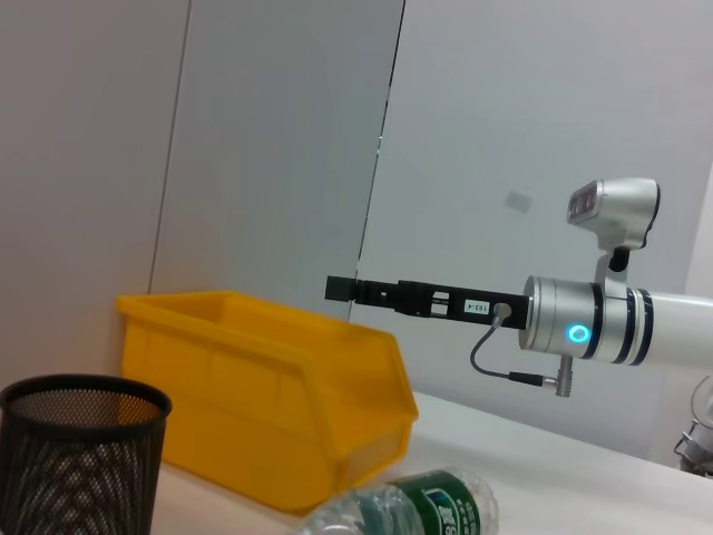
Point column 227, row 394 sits 0.495 m from the camera.
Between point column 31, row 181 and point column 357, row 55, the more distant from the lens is point column 357, row 55.
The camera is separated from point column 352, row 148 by 0.838 m.
